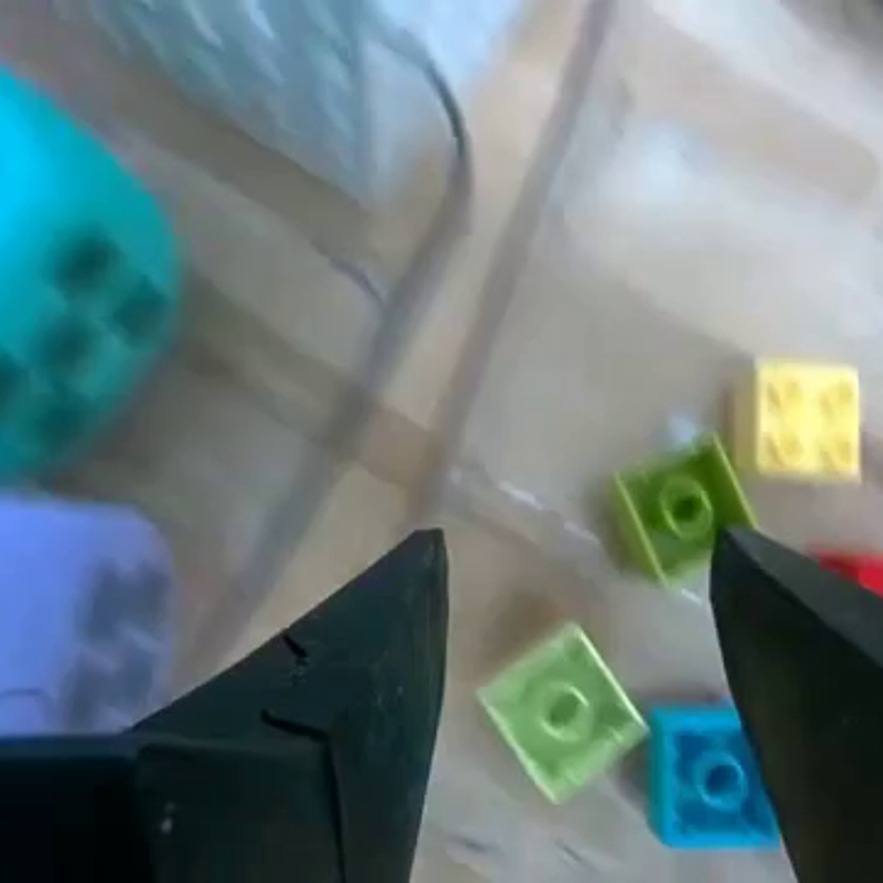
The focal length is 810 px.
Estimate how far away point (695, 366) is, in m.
0.255
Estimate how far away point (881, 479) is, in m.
0.259
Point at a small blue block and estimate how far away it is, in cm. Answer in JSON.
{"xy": [712, 813], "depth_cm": 21.5}
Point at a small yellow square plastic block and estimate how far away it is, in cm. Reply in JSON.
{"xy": [800, 401], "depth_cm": 23.7}
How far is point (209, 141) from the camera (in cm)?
24.3
